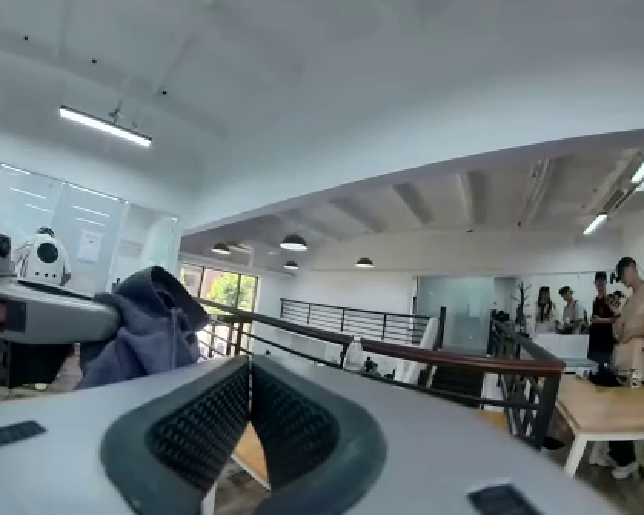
Input: Estimate the distance between the camera and pixel (389, 197).
(a) 52 ft
(b) 29 ft
(c) 16 ft
Output: c
Input: Estimate the distance between the camera and pixel (217, 260).
(a) 20 ft
(b) 12 ft
(c) 34 ft
(d) 57 ft
Output: a
Input: Estimate the distance between the camera and pixel (263, 111).
(a) 9 ft
(b) 19 ft
(c) 40 ft
(d) 85 ft
Output: a
